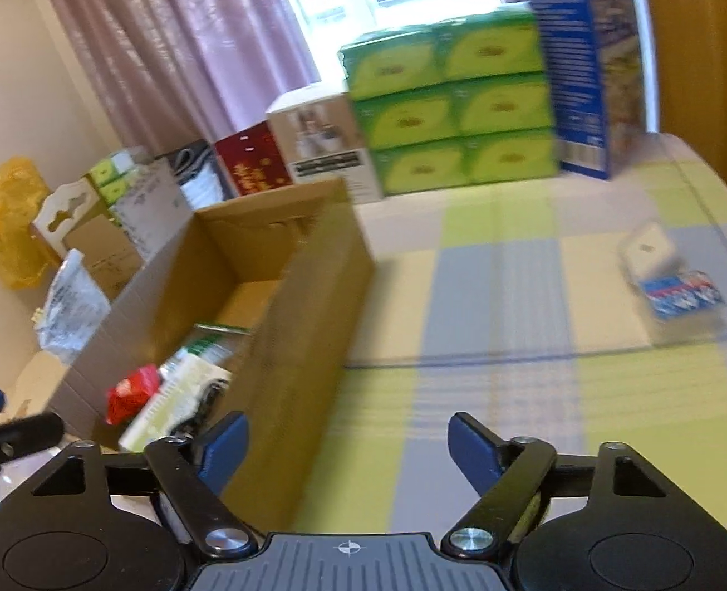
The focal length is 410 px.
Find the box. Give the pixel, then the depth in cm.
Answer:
[305,313], 33.2 cm

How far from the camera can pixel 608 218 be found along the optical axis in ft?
1.445

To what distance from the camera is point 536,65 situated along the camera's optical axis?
1.418 ft

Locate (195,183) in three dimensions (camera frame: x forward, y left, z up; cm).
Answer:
(142.1, 61.8, 42.2)

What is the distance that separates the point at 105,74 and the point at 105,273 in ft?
3.512

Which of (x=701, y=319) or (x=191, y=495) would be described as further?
(x=701, y=319)

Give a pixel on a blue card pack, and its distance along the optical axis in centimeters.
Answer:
(681, 291), 29.1 centimeters

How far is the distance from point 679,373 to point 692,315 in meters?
0.050

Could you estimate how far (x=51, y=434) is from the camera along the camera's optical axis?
0.502 feet

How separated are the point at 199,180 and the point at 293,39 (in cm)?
63.1

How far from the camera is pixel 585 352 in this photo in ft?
1.061

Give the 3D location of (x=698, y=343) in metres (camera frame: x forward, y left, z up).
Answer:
(0.281, -0.301, -0.038)

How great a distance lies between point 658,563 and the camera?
0.041 metres

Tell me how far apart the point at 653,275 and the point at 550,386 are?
0.149 m

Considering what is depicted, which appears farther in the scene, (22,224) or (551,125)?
(22,224)

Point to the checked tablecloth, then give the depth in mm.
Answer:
(517, 324), 372 mm

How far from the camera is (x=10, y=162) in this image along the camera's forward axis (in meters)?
1.082

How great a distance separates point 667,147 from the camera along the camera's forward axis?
20.38 inches

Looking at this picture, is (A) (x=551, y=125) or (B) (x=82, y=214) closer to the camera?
(A) (x=551, y=125)

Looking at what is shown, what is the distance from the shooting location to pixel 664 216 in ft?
1.340
